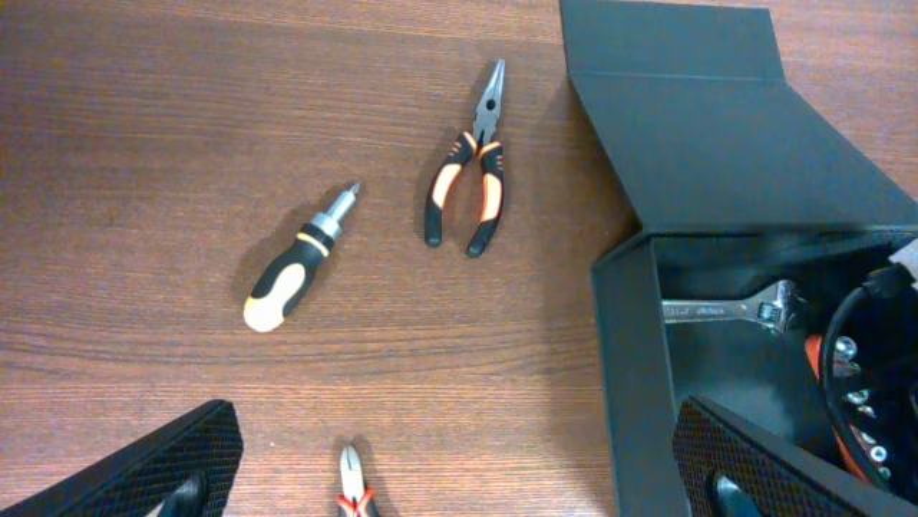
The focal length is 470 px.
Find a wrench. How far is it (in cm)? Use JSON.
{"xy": [766, 309], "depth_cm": 34.6}
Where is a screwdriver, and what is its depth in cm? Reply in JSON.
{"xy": [281, 286], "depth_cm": 29.0}
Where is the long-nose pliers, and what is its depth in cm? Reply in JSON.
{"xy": [474, 144], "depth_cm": 34.6}
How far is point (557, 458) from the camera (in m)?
0.313
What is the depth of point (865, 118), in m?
0.415
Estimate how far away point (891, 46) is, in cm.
43.9
